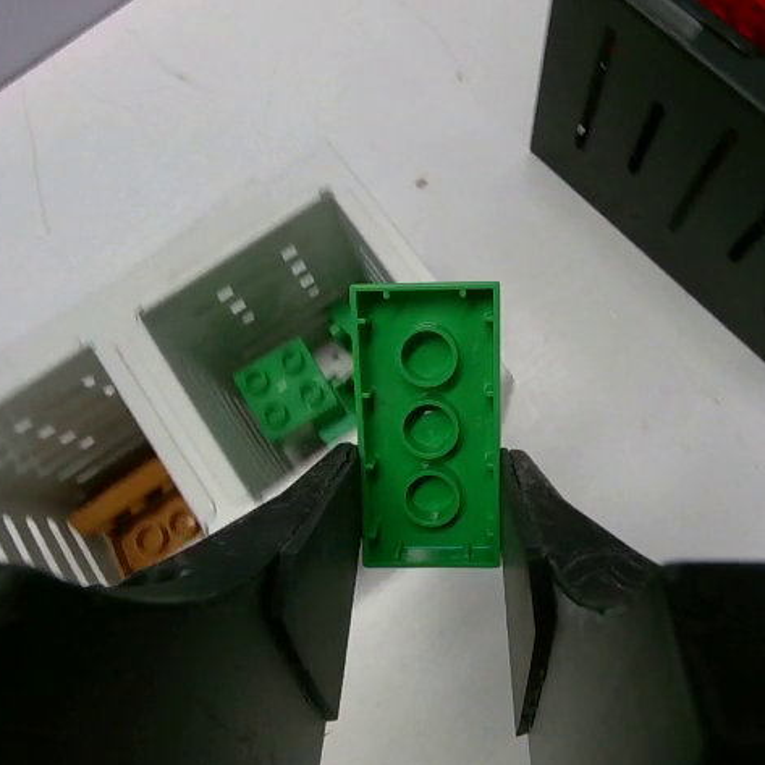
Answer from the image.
breadth of the small green brick located at (x=426, y=340) (centimetres): 3
length (the small green brick located at (x=426, y=340)) (centimetres): 6
